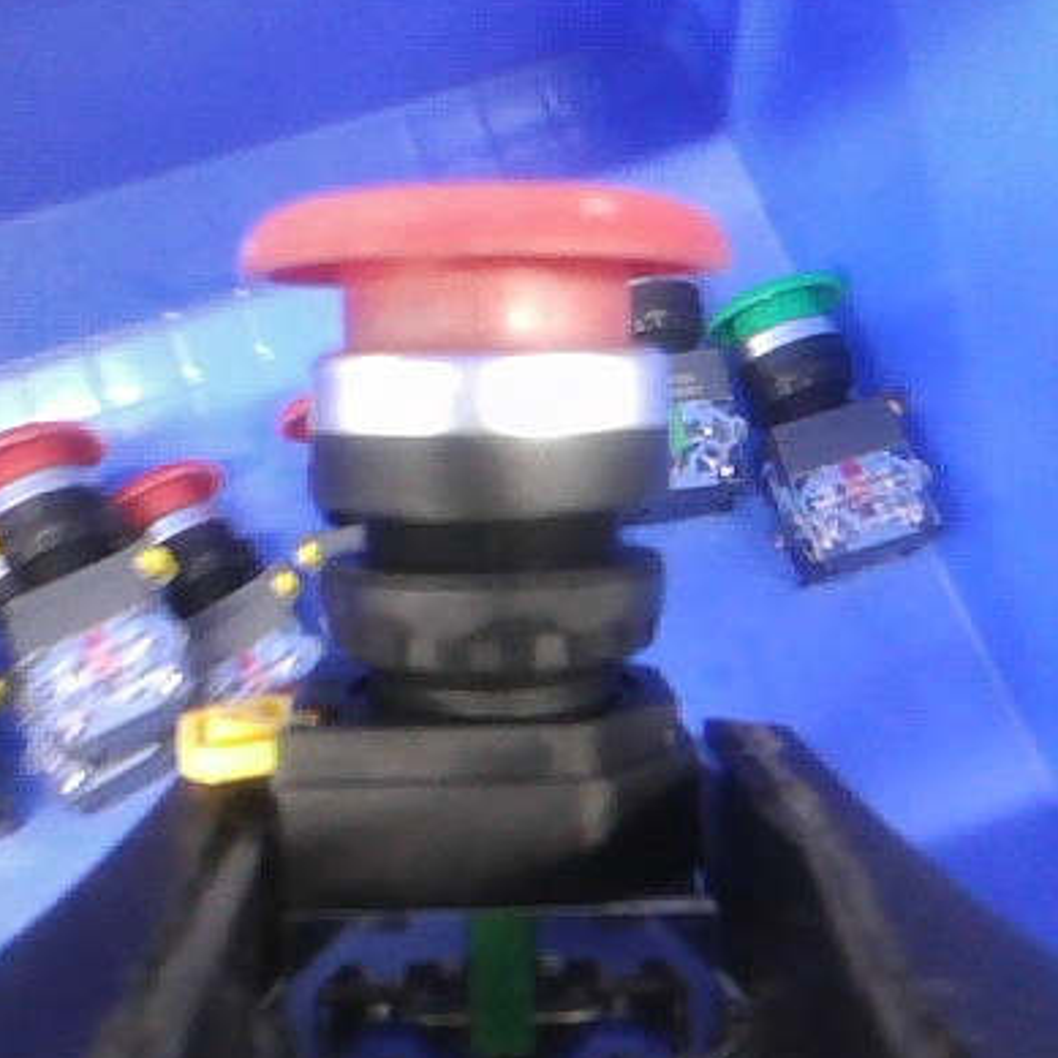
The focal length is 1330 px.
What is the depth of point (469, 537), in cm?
9.6
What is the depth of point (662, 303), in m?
0.36
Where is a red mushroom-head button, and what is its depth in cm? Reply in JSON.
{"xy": [480, 232], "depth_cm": 8.8}
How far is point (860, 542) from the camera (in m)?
0.34
